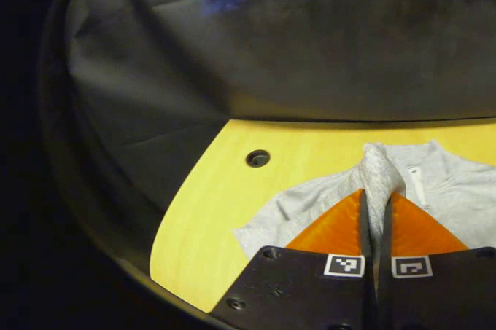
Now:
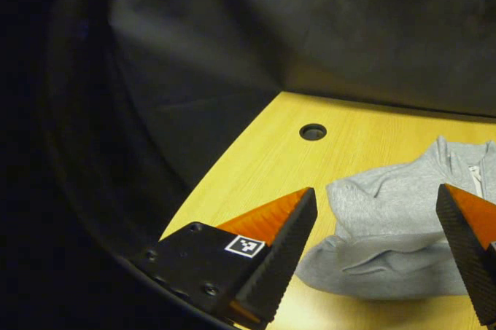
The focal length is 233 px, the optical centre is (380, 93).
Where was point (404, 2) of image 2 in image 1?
[319, 17]
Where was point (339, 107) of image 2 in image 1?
[284, 130]
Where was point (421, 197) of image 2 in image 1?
hidden
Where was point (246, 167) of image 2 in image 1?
[202, 198]
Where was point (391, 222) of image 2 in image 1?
hidden
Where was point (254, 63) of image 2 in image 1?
[196, 95]
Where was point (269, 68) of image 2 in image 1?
[211, 100]
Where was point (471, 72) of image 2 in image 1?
[407, 78]
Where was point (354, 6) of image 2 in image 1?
[270, 30]
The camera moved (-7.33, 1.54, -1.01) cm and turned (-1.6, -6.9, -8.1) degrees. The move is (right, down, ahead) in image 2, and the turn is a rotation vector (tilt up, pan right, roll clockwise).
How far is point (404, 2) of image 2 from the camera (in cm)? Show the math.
Same point in image 1: (319, 17)
Lens distortion: too large to triangulate
Estimated depth ≈ 35.0 cm
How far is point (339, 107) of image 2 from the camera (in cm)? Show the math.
Same point in image 1: (284, 130)
Lens distortion: too large to triangulate
Estimated depth ≈ 51.7 cm
